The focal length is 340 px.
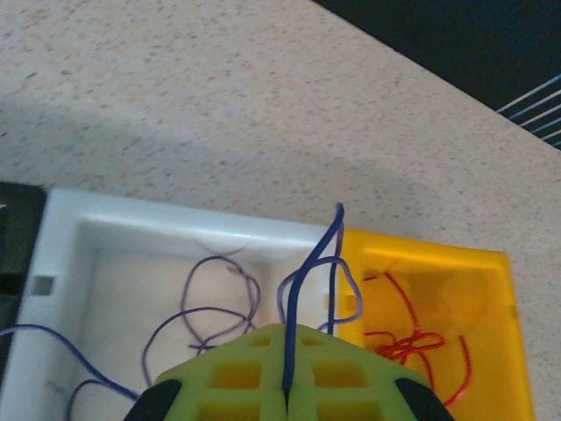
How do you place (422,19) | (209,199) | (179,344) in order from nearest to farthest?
1. (179,344)
2. (209,199)
3. (422,19)

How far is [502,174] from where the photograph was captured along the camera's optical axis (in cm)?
35.1

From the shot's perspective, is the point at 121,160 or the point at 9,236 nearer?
the point at 9,236

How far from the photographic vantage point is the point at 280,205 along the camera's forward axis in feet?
0.805

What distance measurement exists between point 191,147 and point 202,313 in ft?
0.354

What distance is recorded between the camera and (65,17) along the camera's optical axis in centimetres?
21.9

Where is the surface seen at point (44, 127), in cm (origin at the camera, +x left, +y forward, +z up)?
(13.9, 19.8, 5.1)

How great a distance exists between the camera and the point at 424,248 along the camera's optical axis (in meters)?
0.180

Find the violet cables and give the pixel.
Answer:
[219,311]

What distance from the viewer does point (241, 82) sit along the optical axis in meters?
0.258

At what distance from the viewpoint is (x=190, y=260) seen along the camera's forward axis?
0.208 metres

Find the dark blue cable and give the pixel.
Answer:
[317, 254]

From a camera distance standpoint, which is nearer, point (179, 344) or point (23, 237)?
point (23, 237)

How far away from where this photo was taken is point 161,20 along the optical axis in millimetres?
245

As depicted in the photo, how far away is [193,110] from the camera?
23.7cm

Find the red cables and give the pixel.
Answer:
[412,342]

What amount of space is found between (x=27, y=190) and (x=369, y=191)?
22.7 centimetres

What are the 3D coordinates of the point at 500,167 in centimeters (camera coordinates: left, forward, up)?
(-22.7, 35.2, 4.8)

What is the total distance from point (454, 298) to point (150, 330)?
19.3 centimetres

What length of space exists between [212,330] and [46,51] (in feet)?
0.652
